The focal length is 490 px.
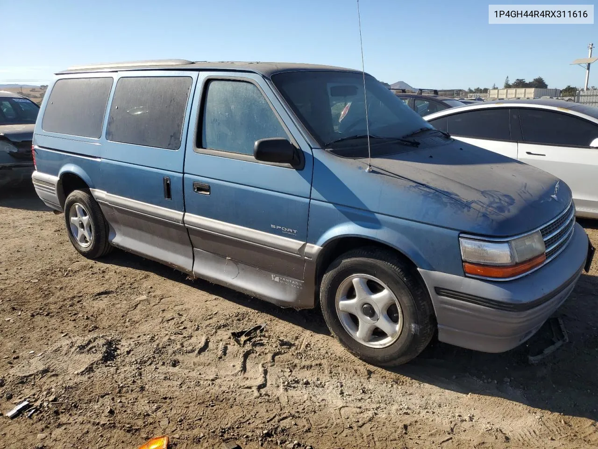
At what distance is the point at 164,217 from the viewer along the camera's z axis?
4199 millimetres

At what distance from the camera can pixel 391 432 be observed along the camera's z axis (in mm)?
2699

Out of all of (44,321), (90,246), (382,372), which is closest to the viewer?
(382,372)

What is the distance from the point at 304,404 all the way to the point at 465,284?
1191mm

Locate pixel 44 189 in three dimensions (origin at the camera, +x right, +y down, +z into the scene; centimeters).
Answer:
(-295, -41, 564)

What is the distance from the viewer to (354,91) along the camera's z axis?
159 inches

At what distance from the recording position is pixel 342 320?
3367 millimetres

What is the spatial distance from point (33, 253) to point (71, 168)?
125 cm

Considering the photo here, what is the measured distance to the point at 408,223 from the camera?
9.59 ft

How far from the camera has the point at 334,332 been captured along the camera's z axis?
345cm

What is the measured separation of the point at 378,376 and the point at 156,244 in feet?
7.83

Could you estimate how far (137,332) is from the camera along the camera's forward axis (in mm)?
3773

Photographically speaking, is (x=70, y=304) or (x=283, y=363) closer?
(x=283, y=363)

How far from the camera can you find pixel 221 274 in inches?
158

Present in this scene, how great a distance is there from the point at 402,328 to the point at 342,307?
1.43ft

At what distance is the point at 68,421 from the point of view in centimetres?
277

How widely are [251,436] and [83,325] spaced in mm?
1949

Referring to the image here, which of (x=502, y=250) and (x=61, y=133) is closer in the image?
(x=502, y=250)

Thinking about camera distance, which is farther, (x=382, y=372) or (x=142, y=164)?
(x=142, y=164)

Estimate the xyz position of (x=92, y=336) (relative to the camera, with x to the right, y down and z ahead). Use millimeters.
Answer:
(-1561, 847, 3686)

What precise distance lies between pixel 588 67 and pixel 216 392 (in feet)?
119

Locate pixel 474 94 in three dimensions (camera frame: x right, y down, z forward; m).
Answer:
(13.52, -9.97, 37.44)

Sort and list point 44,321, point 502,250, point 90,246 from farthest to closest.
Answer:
point 90,246
point 44,321
point 502,250
